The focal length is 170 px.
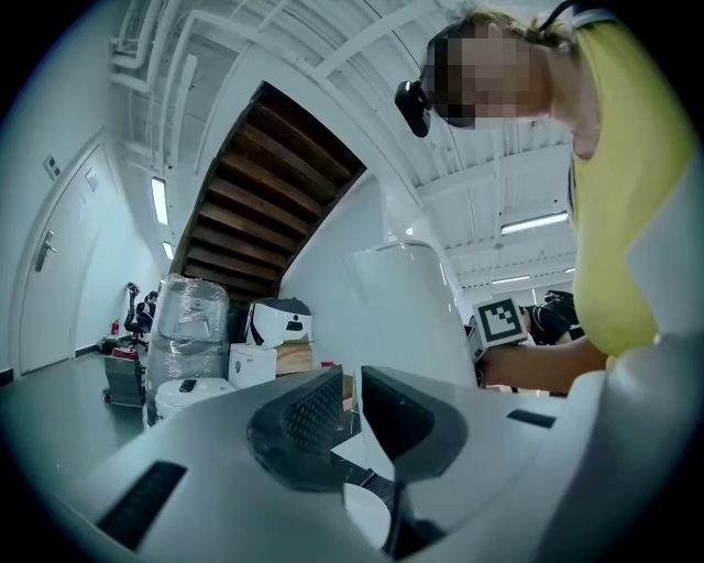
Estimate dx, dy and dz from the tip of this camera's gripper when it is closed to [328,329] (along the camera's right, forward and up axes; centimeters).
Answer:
(-24.3, 146.4, -41.1)

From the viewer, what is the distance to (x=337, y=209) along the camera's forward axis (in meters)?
2.010

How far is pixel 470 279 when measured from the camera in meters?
4.678

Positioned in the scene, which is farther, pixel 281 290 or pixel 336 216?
pixel 281 290

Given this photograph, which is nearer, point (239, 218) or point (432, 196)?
point (239, 218)

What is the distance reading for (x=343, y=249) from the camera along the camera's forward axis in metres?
1.741

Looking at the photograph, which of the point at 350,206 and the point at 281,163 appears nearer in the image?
the point at 281,163

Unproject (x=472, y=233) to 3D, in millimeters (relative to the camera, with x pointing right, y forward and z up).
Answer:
(2372, 2801, 957)

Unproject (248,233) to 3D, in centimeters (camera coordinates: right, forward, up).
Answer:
(-118.7, 166.9, 55.0)

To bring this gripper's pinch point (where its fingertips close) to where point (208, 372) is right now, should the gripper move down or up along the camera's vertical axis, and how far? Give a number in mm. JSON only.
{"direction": "down", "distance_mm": 579}

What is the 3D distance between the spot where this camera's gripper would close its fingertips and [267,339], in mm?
1352

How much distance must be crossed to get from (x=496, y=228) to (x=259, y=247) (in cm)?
361.3

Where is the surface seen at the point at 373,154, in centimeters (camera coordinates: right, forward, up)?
(20.2, 136.0, 122.8)

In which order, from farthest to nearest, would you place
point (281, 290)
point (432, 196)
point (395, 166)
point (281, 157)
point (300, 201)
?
point (281, 290), point (432, 196), point (300, 201), point (395, 166), point (281, 157)

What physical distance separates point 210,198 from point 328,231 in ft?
4.539

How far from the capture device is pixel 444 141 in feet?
4.323

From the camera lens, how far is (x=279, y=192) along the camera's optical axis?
1.523 m

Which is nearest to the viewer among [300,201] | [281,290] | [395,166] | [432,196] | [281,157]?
[281,157]

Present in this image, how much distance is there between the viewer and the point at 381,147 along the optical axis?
129.4 cm

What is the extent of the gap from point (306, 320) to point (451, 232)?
3018 millimetres

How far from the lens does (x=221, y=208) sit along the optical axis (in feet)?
4.612

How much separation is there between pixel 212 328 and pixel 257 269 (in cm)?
128.7

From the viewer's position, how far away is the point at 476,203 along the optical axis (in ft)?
6.870

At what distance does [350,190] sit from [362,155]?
52.2 centimetres

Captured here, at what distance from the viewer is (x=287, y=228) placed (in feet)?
6.190

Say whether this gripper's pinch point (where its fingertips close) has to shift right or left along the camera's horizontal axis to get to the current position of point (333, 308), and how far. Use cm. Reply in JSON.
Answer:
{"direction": "left", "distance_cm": 18.9}

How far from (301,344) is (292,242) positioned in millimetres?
1383
